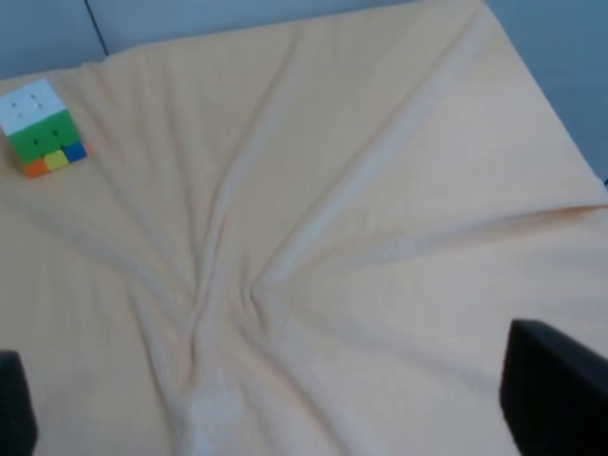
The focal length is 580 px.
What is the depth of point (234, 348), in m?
0.415
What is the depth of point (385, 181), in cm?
49.8
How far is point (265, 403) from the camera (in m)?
0.390
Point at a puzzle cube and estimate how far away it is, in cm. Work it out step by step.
Pixel: (41, 126)
Edge pixels: (20, 87), (57, 168)
Size in the image = sqrt((57 - 20)**2 + (168 - 87)**2) = 89 px
True size ~ 7.7 cm
Distance = focal length * true size / size in the image = 580 * 7.7 / 89 = 50.2 cm
